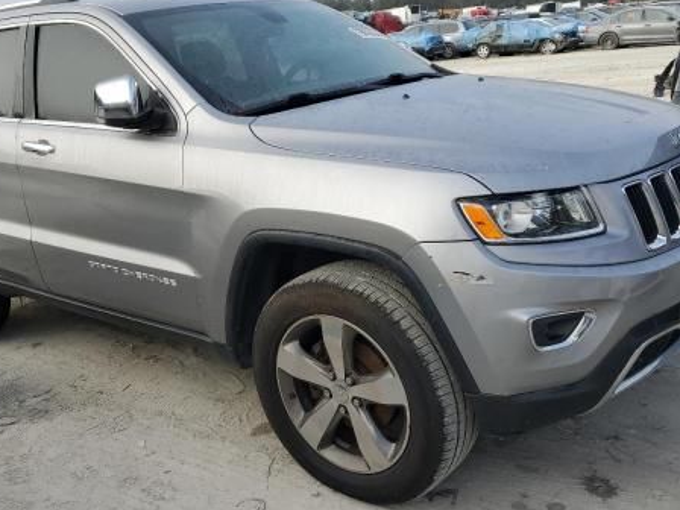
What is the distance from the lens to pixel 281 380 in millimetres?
3066

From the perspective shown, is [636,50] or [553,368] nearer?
[553,368]

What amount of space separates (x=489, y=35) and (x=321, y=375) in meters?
29.7

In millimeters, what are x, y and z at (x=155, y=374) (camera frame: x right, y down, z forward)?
(-938, 606, 4300)

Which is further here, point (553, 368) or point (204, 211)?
point (204, 211)

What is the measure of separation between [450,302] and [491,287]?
137 millimetres

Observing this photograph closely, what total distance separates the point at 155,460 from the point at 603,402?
5.85 feet

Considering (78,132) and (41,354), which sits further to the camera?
(41,354)

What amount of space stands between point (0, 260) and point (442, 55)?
29561mm

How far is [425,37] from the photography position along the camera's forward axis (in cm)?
3173

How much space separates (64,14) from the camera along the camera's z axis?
378cm

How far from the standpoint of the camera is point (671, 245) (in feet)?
9.06

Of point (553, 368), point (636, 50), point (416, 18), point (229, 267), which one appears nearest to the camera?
point (553, 368)

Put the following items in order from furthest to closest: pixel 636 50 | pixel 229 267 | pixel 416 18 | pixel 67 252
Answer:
pixel 416 18 > pixel 636 50 > pixel 67 252 > pixel 229 267

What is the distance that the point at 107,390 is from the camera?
4.15 meters

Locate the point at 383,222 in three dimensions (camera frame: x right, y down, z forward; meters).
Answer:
(0.13, -0.10, 2.64)

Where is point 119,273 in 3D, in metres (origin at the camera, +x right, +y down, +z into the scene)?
(-0.93, 0.08, 3.55)

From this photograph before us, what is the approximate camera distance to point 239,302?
3175 mm

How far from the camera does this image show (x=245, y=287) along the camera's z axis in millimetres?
3140

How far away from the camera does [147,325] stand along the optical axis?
11.8 feet

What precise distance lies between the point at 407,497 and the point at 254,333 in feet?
2.66

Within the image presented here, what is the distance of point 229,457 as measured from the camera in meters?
3.43

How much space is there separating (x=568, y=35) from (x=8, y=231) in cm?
2868
